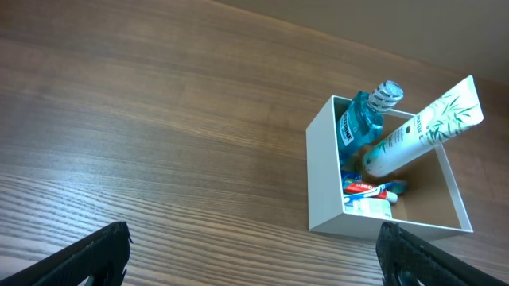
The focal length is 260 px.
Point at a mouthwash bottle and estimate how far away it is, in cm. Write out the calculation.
Pixel: (359, 126)
Endpoints: (347, 109), (381, 133)
Span in pixels = sqrt((381 - 347)**2 + (133 - 109)**2) = 42 px
Real span ~ 5.7 cm
Distance = focal length * real span / span in pixels = 260 * 5.7 / 42 = 35.3 cm
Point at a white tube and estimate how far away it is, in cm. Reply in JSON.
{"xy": [453, 114], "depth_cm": 29.3}
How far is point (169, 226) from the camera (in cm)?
34.4
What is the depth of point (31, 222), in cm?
31.0
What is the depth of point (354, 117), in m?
0.366
